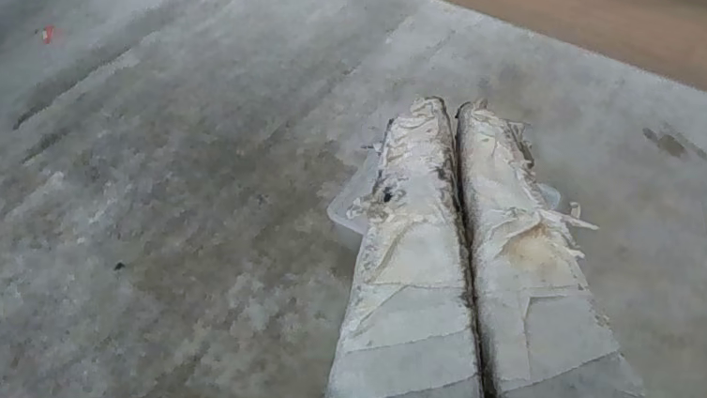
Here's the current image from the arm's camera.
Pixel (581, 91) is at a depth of 0.993 meters.
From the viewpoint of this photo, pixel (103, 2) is 1.318 meters away.
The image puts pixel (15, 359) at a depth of 0.810 meters.
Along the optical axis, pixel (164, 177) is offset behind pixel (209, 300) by 0.144 meters.
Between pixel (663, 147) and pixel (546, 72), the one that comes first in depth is pixel (663, 147).
